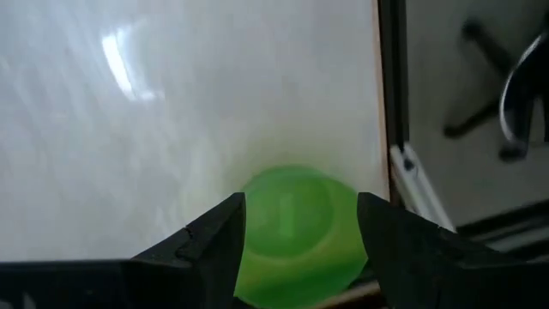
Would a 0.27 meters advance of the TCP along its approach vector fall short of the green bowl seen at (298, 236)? No
